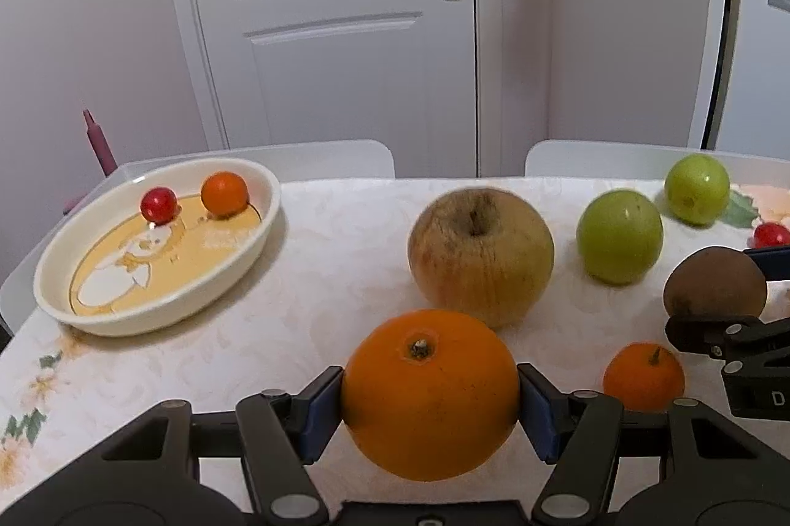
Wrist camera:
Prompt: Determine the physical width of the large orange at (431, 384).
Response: 5.0 cm

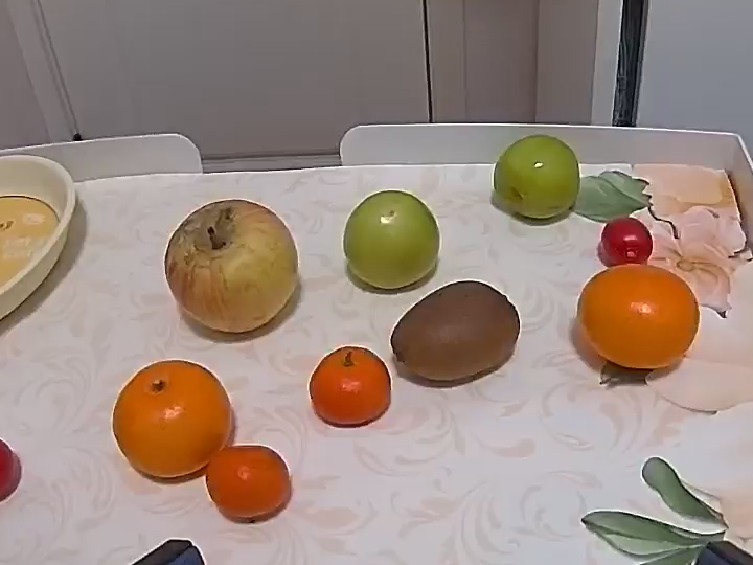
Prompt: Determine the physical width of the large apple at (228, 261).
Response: 7.0 cm

